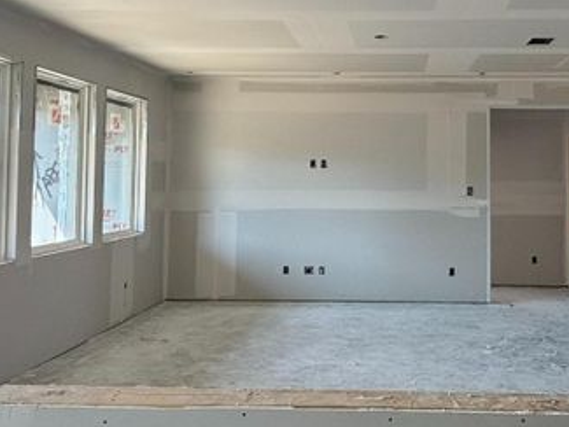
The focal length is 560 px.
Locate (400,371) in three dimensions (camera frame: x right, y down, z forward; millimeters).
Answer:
(827, 1064, 3874)

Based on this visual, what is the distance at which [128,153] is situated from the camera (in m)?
5.84

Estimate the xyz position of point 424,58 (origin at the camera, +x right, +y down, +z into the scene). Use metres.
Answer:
(1.30, -1.41, 4.84)

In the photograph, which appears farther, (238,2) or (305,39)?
(305,39)

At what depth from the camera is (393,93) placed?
594 centimetres

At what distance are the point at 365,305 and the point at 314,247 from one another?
32.6 inches

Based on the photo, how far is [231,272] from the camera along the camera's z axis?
252 inches

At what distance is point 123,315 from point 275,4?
11.1 ft

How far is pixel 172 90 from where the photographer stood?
639 cm

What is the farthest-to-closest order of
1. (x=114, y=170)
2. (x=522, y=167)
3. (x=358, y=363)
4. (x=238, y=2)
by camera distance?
(x=522, y=167)
(x=114, y=170)
(x=358, y=363)
(x=238, y=2)

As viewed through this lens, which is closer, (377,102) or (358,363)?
(358,363)

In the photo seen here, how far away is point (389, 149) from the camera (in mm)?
6029

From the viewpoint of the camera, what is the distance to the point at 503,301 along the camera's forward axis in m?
6.05

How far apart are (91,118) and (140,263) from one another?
164cm

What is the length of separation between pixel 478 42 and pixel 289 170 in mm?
2678

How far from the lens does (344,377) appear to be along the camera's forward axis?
3846mm

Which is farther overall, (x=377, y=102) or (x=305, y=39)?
(x=377, y=102)

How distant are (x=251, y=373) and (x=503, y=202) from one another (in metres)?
4.67

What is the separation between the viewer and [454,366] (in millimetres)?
3939

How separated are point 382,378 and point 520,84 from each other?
3657mm

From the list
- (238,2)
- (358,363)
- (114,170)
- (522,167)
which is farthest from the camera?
(522,167)

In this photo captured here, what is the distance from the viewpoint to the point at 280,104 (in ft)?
20.3

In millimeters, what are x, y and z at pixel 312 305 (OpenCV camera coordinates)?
(368, 942, 6108)
